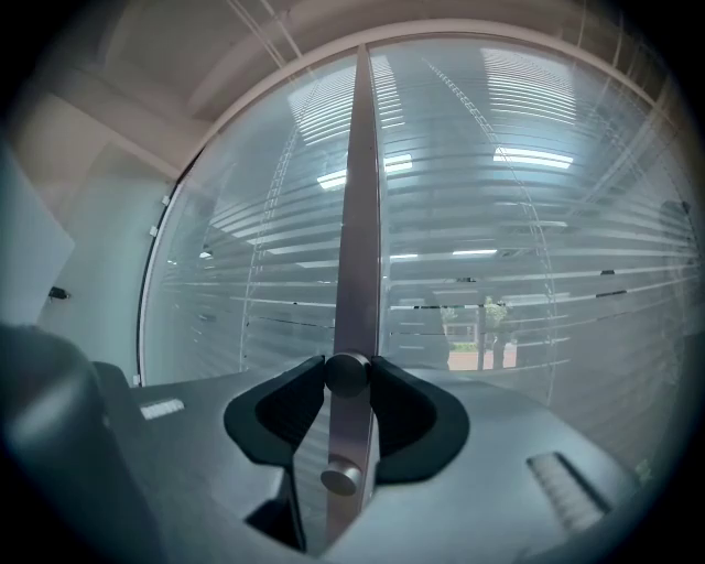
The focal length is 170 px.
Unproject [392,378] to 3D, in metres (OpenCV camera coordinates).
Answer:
(0.022, 0.052, 0.077)

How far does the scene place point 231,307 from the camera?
0.750ft

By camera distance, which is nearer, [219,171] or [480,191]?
[480,191]

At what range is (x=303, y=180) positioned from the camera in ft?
0.74

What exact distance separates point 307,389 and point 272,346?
12.1 cm

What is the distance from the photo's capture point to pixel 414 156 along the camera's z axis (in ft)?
0.51

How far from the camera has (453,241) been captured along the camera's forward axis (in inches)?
5.04

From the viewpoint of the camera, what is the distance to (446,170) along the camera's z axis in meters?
0.14

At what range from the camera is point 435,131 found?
0.15 meters

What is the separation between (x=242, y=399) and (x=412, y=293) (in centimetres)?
13.1

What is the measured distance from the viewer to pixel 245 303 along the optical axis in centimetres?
21.4

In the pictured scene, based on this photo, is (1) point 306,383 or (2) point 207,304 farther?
(2) point 207,304

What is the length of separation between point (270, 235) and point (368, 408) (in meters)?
0.23

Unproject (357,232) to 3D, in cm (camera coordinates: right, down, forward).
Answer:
(0.6, -3.5, 12.9)

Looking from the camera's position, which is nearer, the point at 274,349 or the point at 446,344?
the point at 446,344

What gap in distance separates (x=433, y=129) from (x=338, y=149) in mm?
136

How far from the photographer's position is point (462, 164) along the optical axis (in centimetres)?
13.5

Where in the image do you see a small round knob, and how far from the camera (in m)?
[345, 373], 0.100 m

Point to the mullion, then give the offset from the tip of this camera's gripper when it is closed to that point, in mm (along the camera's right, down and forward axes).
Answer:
(361, 220), offset (17, -98, 24)

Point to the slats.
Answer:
[529, 253]
